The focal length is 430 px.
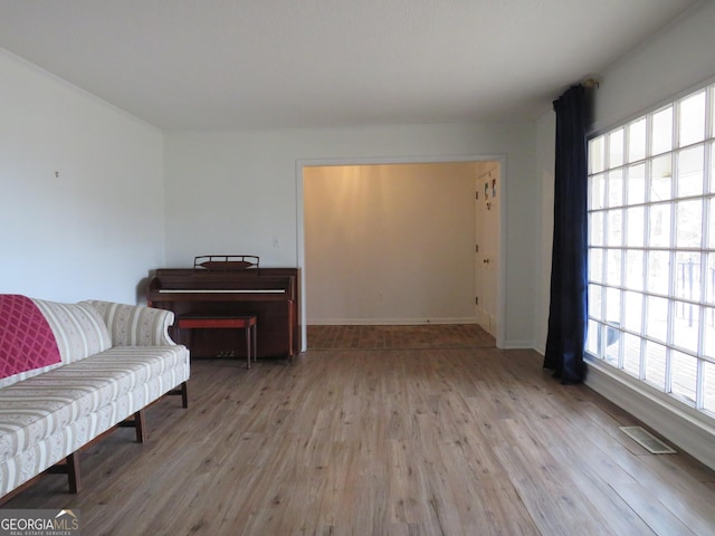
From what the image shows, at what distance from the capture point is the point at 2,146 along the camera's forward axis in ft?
8.66

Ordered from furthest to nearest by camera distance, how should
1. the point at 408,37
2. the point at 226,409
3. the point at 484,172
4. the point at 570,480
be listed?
the point at 484,172
the point at 226,409
the point at 408,37
the point at 570,480

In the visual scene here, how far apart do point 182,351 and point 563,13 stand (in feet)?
9.96

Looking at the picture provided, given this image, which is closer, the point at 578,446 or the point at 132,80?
the point at 578,446

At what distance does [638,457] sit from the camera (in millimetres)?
2244

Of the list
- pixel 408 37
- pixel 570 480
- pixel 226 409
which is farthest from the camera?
pixel 226 409

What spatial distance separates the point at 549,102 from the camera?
375cm

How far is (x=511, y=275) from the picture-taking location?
4484mm

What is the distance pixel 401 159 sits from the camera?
4.47 metres

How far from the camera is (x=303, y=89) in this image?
336cm

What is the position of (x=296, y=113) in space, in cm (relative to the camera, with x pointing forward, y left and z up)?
(397, 56, 143)

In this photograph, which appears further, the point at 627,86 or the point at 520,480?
the point at 627,86

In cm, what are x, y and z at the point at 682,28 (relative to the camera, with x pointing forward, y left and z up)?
(232, -175, 129)

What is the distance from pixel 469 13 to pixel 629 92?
4.38 feet

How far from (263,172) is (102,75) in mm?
1742

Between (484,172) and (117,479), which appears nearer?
(117,479)

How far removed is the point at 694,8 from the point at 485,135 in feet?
7.45

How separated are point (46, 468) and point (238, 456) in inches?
33.5

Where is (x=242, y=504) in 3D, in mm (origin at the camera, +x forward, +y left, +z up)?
(1875, 498, -1029)

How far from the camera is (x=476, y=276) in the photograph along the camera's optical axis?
5.89 meters

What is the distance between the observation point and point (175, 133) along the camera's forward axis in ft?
15.0

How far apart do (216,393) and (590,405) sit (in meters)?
2.72

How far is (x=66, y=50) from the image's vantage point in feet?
8.70
